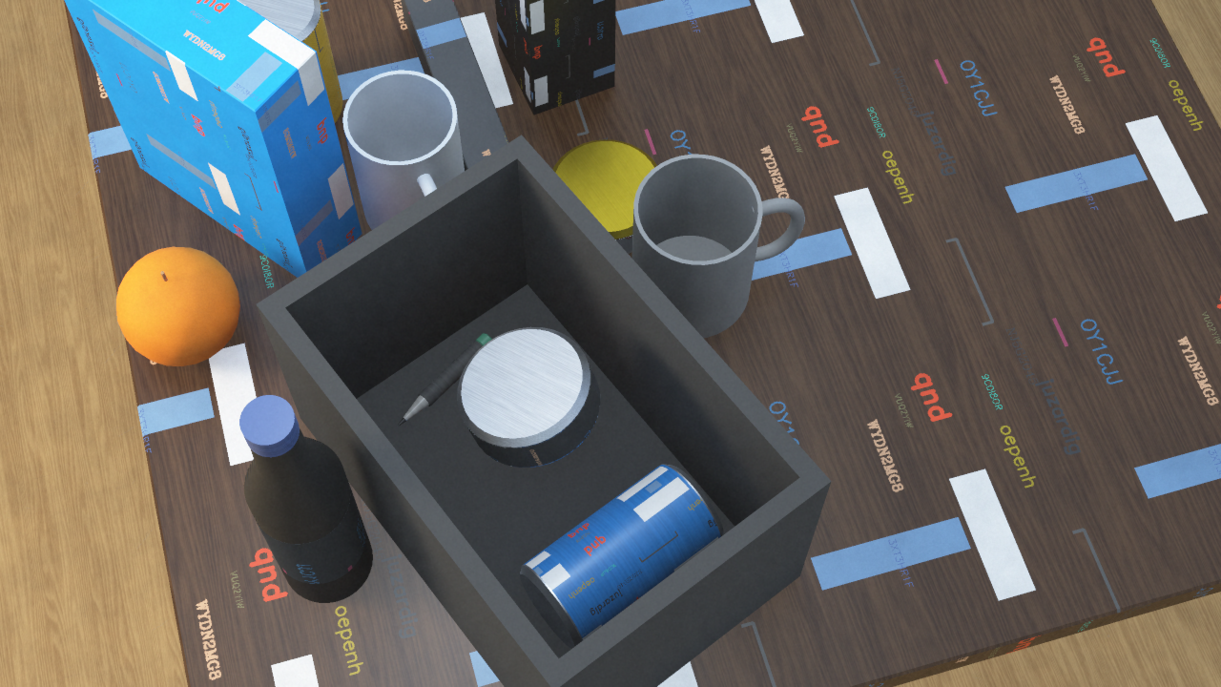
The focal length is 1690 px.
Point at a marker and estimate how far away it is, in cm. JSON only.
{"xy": [444, 379], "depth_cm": 117.1}
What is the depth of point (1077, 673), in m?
2.035
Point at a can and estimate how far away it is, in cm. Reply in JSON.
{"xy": [528, 397], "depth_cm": 102.6}
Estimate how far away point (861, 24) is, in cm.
132.7
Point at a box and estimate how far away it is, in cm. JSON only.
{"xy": [227, 119], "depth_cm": 106.0}
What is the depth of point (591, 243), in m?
1.042
